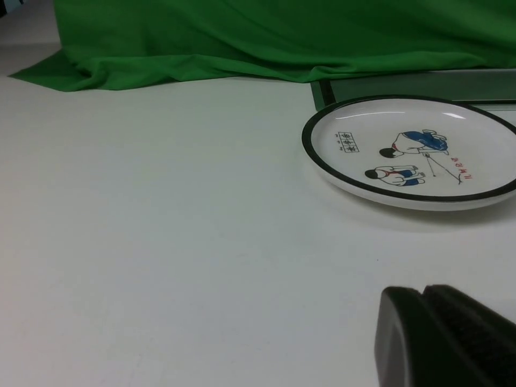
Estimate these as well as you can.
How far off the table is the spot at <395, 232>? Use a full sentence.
Measured up from the table, the spot at <395, 232> is at 0.000 m.

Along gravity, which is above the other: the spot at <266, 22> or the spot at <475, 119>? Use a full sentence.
Of the spot at <266, 22> and the spot at <475, 119>, the spot at <266, 22> is higher.

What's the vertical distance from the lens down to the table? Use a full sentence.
The lens's height over the table is 0.226 m.

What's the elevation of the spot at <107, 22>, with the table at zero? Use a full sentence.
Relative to the table, the height of the spot at <107, 22> is 0.068 m.

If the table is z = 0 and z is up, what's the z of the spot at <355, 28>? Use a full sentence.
Relative to the table, the height of the spot at <355, 28> is 0.053 m.

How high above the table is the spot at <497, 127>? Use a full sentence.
Relative to the table, the height of the spot at <497, 127> is 0.020 m.

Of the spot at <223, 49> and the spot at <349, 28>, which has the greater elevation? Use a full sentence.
The one that's higher is the spot at <349, 28>.

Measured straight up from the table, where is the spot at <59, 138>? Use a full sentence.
Relative to the table, the height of the spot at <59, 138> is 0.000 m.

